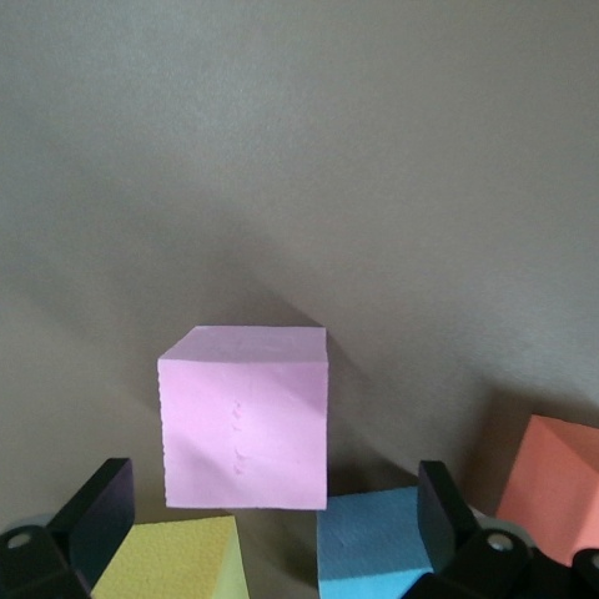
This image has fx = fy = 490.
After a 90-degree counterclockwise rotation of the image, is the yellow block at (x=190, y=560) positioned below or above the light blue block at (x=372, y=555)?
below
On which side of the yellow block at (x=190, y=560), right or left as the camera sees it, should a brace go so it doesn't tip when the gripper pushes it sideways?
left
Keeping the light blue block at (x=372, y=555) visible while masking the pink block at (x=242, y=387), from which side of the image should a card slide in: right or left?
left
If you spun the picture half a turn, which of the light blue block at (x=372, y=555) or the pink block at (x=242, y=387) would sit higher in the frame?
the light blue block
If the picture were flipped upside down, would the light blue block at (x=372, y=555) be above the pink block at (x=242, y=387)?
yes
